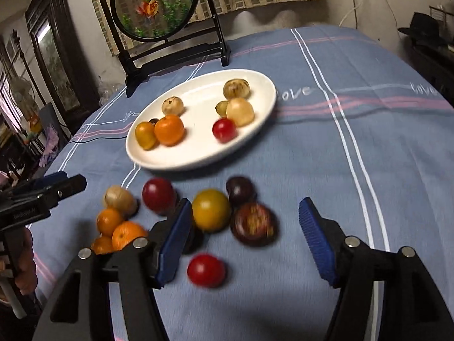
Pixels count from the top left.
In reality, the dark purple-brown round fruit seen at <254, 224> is four centimetres wide.
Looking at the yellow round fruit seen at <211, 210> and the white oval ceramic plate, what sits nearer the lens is the yellow round fruit.
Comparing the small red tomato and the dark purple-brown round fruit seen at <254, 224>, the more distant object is the dark purple-brown round fruit.
